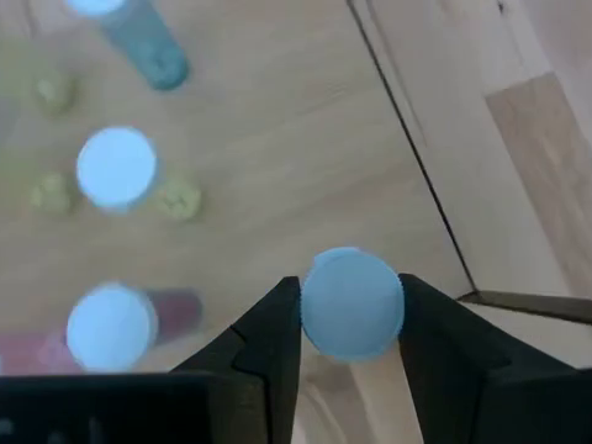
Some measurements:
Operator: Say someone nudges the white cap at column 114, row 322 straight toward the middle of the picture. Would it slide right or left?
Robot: right
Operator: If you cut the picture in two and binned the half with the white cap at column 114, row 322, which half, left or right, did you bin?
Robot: left
